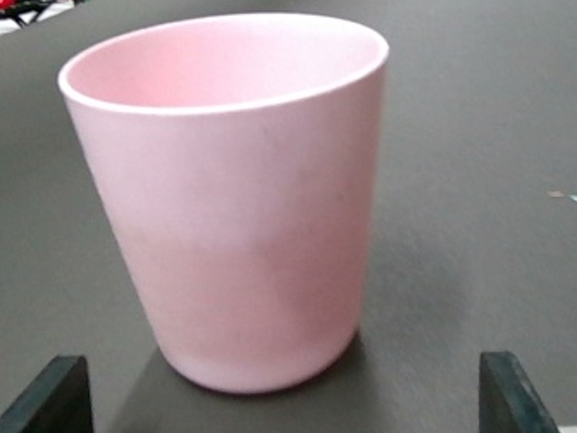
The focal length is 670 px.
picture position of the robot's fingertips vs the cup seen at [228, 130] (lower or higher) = Lower.
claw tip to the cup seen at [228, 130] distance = 76 millimetres.
